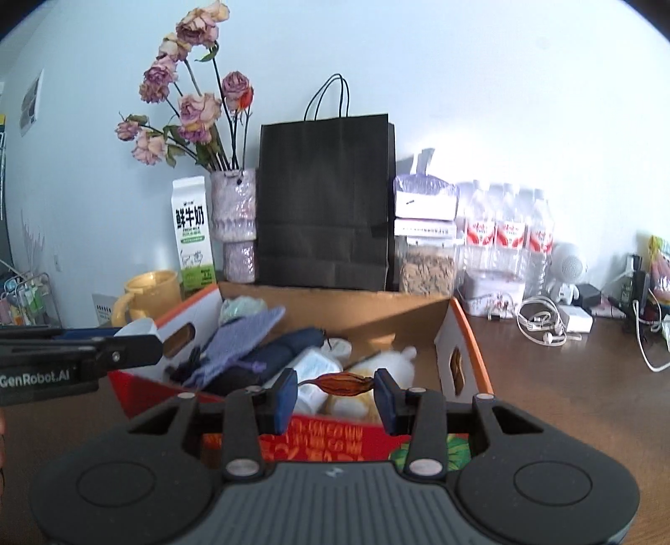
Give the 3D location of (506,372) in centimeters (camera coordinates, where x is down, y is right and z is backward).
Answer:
(8.6, 21.0, -33.5)

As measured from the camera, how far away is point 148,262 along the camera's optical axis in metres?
0.872

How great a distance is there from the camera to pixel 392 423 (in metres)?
0.094

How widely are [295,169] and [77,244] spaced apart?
45.16 inches

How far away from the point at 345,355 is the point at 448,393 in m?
0.133

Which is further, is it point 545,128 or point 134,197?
point 134,197

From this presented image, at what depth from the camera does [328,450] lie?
0.198m

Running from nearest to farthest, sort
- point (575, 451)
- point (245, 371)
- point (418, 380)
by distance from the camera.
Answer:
point (575, 451)
point (245, 371)
point (418, 380)

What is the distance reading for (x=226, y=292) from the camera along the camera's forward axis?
0.429m

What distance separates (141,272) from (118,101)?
24.44 inches

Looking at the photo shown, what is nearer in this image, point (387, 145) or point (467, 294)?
point (387, 145)

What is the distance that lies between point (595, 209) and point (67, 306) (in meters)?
2.110

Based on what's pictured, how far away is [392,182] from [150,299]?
17.07 inches

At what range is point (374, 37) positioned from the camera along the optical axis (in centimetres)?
46.7

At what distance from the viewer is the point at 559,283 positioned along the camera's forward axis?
1.652 ft

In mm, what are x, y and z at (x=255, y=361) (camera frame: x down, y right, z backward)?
(46, -63, -236)

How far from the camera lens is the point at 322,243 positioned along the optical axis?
0.562 metres

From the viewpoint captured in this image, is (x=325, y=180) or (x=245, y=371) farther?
(x=325, y=180)

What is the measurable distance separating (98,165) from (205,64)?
596 mm

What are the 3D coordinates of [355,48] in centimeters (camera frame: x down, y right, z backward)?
(-52.9, 4.0, -48.8)

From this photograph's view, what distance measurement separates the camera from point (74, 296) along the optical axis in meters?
1.130

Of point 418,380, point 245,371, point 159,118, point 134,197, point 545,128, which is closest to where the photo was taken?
point 245,371

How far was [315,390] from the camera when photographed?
0.737 ft
